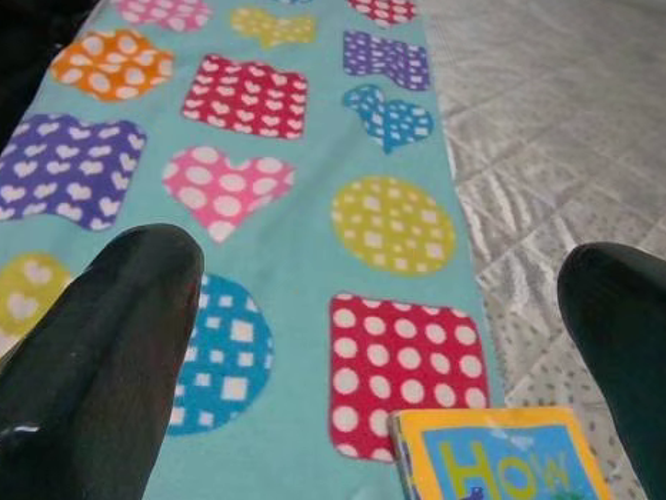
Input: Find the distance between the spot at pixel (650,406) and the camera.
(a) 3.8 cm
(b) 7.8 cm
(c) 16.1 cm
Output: b
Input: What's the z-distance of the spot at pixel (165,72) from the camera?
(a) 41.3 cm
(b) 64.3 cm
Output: b
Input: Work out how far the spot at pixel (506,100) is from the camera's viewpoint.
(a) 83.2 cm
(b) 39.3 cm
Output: a
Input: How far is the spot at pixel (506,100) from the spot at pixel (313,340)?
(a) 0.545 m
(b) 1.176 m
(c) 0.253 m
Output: a
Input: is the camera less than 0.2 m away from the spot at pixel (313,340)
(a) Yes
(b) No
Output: b
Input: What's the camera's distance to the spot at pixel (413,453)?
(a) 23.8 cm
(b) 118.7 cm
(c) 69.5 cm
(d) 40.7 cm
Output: d
